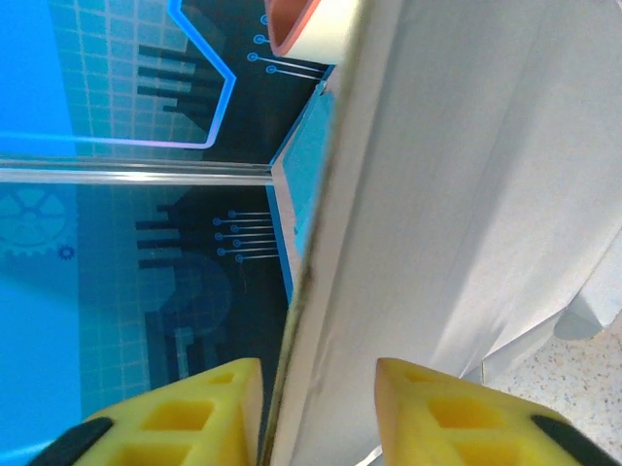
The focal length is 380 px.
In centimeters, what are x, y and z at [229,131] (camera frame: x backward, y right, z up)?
(-79.6, -17.3, 22.1)

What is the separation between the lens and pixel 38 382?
63.1 cm

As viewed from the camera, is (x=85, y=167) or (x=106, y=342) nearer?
(x=106, y=342)

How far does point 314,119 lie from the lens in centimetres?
68.0

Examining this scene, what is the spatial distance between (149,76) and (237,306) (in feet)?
1.549

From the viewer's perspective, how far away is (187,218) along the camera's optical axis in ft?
2.773

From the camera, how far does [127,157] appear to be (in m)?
0.805

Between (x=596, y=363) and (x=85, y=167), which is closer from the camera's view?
(x=596, y=363)

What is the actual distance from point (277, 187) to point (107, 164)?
361mm

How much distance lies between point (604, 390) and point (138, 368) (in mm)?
694

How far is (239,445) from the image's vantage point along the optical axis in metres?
0.067

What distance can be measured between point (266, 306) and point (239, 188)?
295mm

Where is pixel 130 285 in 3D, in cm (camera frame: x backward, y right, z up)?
(-74.6, -35.8, -9.7)

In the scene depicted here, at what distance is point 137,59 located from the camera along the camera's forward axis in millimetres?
583

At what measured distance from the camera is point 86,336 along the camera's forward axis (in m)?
0.684

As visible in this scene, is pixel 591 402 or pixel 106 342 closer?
pixel 591 402

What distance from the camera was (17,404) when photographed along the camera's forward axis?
2.004 feet
